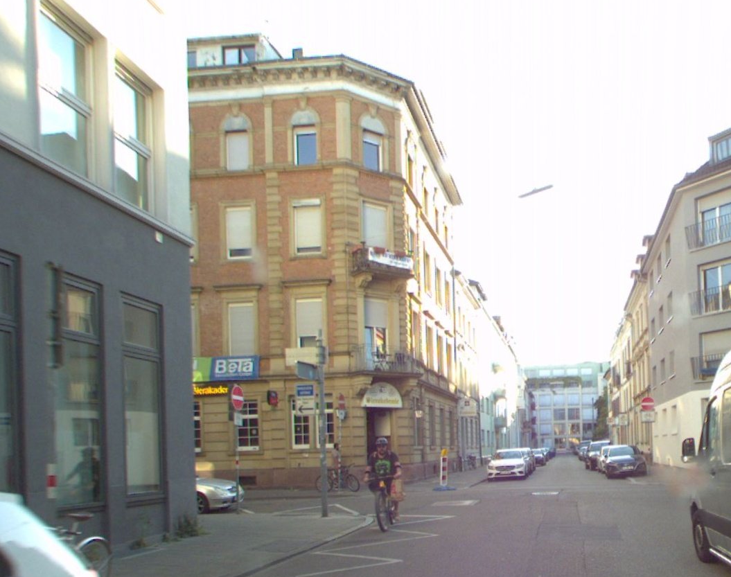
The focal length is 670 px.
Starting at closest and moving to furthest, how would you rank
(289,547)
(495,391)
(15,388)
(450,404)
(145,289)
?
(15,388)
(289,547)
(145,289)
(450,404)
(495,391)

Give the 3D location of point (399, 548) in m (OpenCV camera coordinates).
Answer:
(0.48, 3.77, 9.65)

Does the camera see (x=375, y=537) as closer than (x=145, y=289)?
Yes

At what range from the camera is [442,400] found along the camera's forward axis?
36.0 m

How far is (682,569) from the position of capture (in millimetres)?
6830

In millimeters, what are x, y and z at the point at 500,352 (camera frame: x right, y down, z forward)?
(14255, 6264, 69788)

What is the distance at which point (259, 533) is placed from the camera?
1232cm

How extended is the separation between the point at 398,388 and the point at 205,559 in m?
19.0

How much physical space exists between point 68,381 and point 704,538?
9060 mm

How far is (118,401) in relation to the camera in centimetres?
1086

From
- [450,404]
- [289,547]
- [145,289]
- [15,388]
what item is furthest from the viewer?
[450,404]

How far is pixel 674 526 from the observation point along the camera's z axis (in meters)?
10.4

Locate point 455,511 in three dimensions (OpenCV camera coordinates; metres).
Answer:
(2.00, 4.91, 14.63)

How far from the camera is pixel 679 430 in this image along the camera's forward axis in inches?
1088

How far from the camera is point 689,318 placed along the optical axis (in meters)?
25.4

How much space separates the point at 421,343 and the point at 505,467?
683 cm

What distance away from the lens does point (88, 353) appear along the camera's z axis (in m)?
11.0

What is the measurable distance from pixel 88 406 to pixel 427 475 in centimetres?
2138

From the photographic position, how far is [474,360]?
49585mm

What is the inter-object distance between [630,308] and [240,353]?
30.1m

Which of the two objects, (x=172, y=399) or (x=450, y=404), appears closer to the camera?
(x=172, y=399)

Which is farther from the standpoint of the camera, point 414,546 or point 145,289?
point 145,289

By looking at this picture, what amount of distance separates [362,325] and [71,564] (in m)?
24.5
